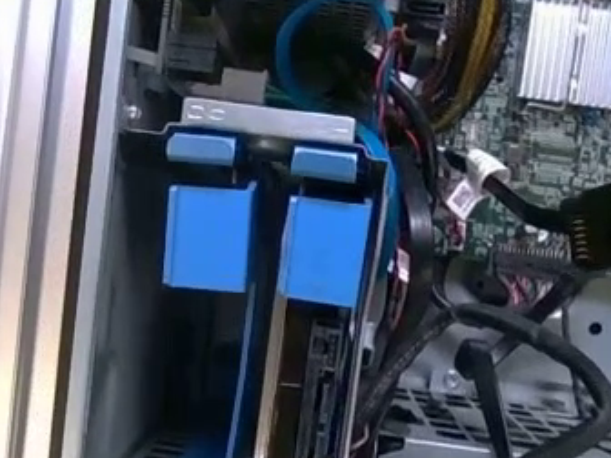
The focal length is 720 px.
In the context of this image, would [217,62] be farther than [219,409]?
No

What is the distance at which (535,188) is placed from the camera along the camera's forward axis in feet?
1.041

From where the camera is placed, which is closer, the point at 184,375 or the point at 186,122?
the point at 186,122

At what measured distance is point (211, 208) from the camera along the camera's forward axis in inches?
7.18

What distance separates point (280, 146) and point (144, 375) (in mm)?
107

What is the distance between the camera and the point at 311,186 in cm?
18.7

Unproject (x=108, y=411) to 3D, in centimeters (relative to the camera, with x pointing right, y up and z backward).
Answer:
(-5.9, -5.5, -21.0)

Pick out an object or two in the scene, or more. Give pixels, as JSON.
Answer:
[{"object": "black disk wire", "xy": [608, 402]}]

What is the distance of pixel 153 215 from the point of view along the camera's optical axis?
0.230m

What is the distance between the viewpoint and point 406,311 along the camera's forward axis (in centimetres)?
22.1

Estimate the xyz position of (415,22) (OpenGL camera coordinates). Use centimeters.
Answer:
(4.5, 8.4, -30.3)

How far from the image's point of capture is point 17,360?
337 mm

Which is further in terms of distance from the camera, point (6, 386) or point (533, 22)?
point (6, 386)

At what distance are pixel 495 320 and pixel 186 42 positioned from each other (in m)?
0.157

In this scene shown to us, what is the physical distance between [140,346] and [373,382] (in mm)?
78

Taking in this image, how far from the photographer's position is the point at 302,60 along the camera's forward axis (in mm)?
256

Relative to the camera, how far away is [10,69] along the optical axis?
0.340 m

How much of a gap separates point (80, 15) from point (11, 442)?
20.7cm
